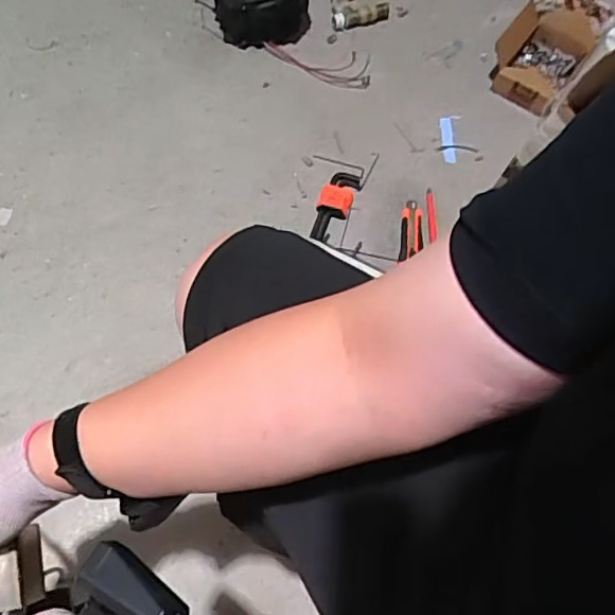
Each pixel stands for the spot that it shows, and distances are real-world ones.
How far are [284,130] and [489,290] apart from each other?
859 millimetres

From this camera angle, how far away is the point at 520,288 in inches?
11.44

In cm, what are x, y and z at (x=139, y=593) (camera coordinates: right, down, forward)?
(-10.2, 17.1, 35.8)

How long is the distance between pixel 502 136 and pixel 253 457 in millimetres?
967

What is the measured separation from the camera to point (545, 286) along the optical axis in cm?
28.4

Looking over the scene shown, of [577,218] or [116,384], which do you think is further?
[116,384]

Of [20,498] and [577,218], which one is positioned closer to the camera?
[577,218]

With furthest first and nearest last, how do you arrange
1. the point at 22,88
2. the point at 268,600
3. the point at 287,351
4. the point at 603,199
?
the point at 22,88 > the point at 268,600 > the point at 287,351 > the point at 603,199

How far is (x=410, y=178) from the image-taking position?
3.622ft

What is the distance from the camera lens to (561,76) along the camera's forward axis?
120.5 cm

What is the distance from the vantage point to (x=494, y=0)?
128.2 cm

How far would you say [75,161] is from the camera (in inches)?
40.16

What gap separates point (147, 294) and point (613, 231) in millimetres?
782

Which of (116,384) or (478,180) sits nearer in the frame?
(116,384)

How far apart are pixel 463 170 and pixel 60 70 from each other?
75.5 centimetres

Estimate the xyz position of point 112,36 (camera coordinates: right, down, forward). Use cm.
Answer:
(-37.5, -51.9, 112.0)

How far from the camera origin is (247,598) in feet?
2.65

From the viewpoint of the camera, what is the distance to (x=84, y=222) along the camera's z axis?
98.5cm

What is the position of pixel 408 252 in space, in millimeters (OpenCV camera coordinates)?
(161, -91, 1042)

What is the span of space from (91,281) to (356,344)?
27.44 inches

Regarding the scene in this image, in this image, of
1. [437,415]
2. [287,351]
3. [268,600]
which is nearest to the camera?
[437,415]

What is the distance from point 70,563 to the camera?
0.79 meters

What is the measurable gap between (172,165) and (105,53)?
0.27 m
